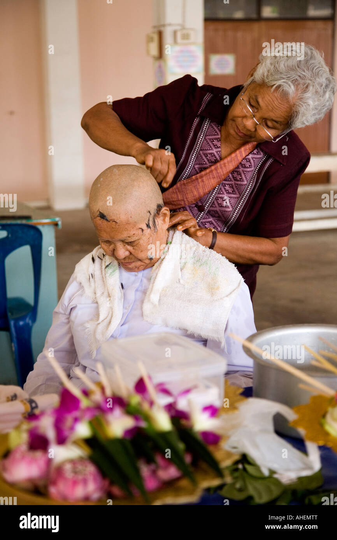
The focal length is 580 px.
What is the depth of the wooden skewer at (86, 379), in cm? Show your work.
Edge pixels: (73, 367), (97, 391)
Actual size ≈ 5.8 cm
Apparent size = sqrt((97 - 73)^2 + (391 - 367)^2) = 34 px
Depth = focal length * actual size / apparent size = 580 * 5.8 / 34 = 98.9 cm
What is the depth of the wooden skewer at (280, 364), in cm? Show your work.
Edge pixels: (230, 334), (333, 395)
Actual size ≈ 22.1 cm
Apparent size = sqrt((333 - 230)^2 + (395 - 334)^2) = 120 px
Depth = focal length * actual size / apparent size = 580 * 22.1 / 120 = 106.8 cm
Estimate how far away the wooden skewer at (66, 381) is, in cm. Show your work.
Edge pixels: (47, 357), (82, 401)
Actual size ≈ 9.4 cm
Apparent size = sqrt((82 - 47)^2 + (401 - 357)^2) = 56 px
Depth = focal length * actual size / apparent size = 580 * 9.4 / 56 = 97.4 cm
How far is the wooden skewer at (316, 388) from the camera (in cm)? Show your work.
Edge pixels: (300, 383), (334, 396)
Actual size ≈ 6.8 cm
Apparent size = sqrt((334 - 300)^2 + (396 - 383)^2) = 36 px
Depth = focal length * actual size / apparent size = 580 * 6.8 / 36 = 109.6 cm
